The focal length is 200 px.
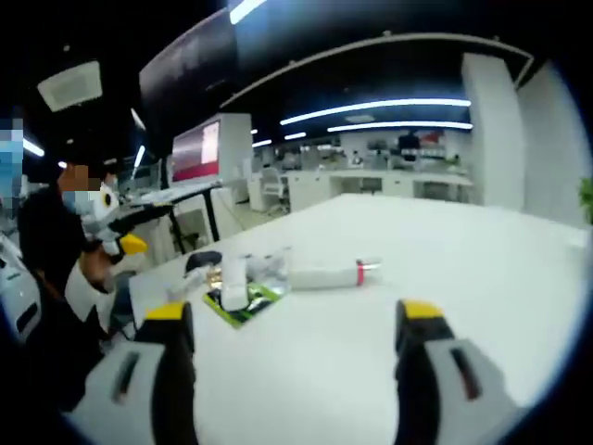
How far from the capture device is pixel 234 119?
168.47 inches

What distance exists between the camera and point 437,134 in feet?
11.982

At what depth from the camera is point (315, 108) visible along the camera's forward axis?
14.683 feet

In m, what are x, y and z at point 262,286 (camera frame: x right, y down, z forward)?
(-0.058, 0.122, 0.337)

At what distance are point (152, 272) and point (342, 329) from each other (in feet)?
1.569

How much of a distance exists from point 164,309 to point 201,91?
2.432 ft

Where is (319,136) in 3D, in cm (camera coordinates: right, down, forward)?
(69.7, -236.2, 514.9)

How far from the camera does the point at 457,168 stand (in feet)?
10.160

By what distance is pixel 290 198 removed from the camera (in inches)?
129.48

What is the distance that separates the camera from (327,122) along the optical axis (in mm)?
5077

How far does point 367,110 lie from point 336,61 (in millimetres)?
2477

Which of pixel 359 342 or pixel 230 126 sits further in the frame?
pixel 230 126

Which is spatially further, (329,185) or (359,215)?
(329,185)

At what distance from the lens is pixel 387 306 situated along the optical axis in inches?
9.99

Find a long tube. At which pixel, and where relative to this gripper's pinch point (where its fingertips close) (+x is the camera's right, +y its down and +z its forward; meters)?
[324, 275], offset (0.040, 0.040, 0.192)

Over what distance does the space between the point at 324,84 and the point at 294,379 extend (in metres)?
4.389

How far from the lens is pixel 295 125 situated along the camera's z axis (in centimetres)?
505.3

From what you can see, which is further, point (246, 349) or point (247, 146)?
point (247, 146)
